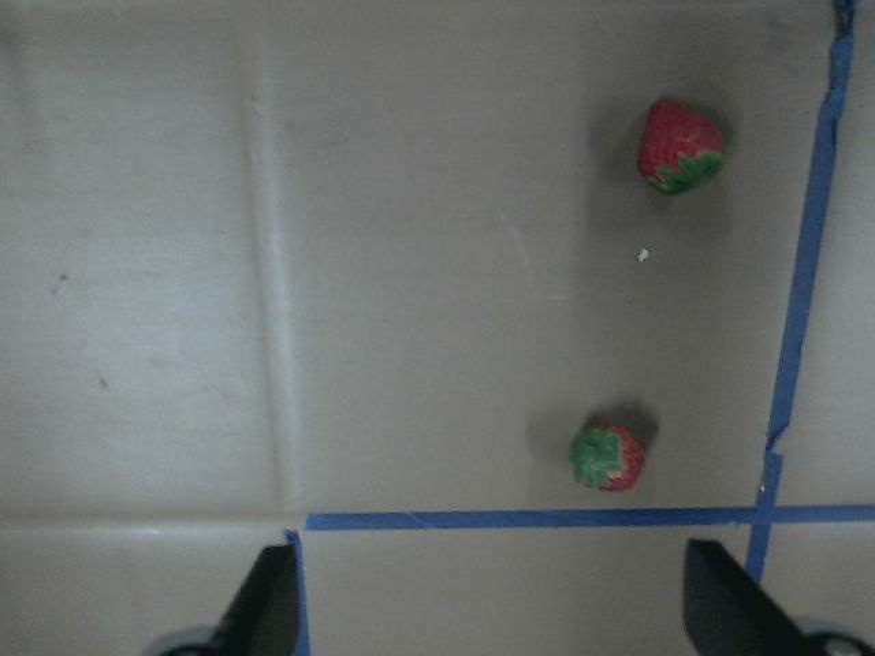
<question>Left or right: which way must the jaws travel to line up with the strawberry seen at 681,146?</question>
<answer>right</answer>
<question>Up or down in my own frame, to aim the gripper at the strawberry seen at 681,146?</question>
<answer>up</answer>
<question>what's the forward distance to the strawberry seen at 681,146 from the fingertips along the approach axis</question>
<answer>3.5 inches</answer>
